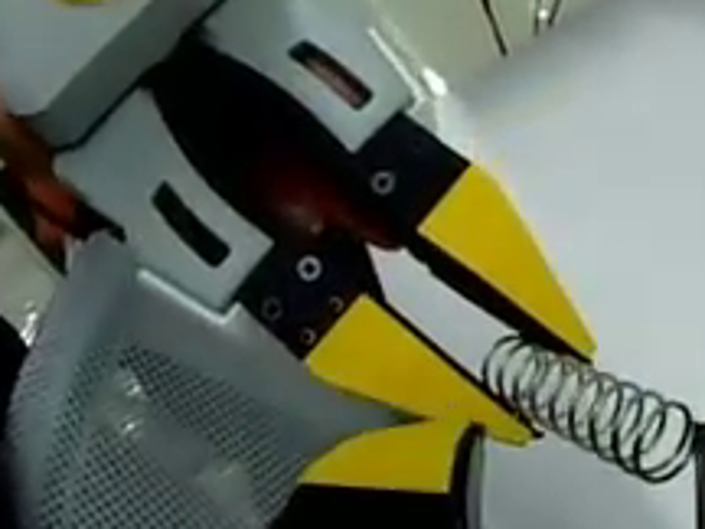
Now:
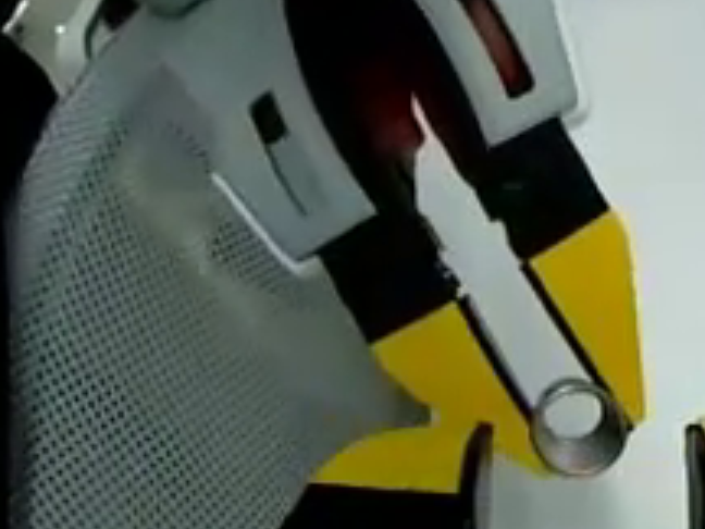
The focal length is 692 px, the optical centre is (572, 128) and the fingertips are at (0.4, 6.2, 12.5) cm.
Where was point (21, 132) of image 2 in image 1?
[2, 377]
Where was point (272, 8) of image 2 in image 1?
[151, 117]
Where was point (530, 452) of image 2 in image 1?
[515, 428]
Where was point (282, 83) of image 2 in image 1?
[173, 171]
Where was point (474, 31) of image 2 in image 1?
[313, 75]
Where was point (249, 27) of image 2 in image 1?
[137, 138]
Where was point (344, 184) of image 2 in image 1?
[242, 230]
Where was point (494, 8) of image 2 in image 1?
[327, 56]
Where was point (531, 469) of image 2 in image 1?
[517, 443]
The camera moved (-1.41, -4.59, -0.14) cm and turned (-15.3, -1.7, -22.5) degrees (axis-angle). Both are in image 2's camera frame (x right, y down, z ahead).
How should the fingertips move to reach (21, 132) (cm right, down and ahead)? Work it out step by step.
In image 1: (2, 377)
Lens distortion: significant, but it mostly cancels in the depth
Corrected for the turn = (2, 377) rotated by (15.3, 1.7, 22.5) degrees = (29, -36)
Disparity in y = -36 − 132 = -168 px
Pixels from centre = -36 − 128 = -164 px
Depth = (focal length × move down − pixels from centre × move ahead) ÷ disparity = (692 × (-4.59) − (-164) × (-0.14)) ÷ (-168) = (-3176.28 − 22.96) ÷ (-168) = -3199.24 ÷ (-168) = 19.0 cm
Right of the camera ≈ -19.7 cm
Down from the camera ≈ 0.1 cm
From the fingertips = (right, down, depth) − fingertips = (-19.7, 0.1, 19.0) − (0.4, 6.2, 12.5) = (-20.1, -6.1, 6.5) cm
If I closed now, would that point be between the fingertips? no
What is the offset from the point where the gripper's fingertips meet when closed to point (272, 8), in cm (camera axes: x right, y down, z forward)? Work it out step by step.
In image 1: (151, 117)
Lens distortion: significant, but it mostly cancels in the depth
Corrected for the turn = (151, 117) rotated by (15.3, 1.7, 22.5) degrees = (224, -236)
Disparity in y = -236 − 8 = -244 px
Pixels from centre = -236 − 128 = -364 px
Depth = (focal length × move down − pixels from centre × move ahead) ÷ disparity = (692 × (-4.59) − (-364) × (-0.14)) ÷ (-244) = (-3176.28 − 50.96) ÷ (-244) = -3227.24 ÷ (-244) = 13.2 cm
Right of the camera ≈ -6.2 cm
Down from the camera ≈ -2.5 cm
From the fingertips = (right, down, depth) − fingertips = (-6.2, -2.5, 13.2) − (0.4, 6.2, 12.5) = (-6.6, -8.7, 0.7) cm
If I closed now, would that point be between the fingertips? no
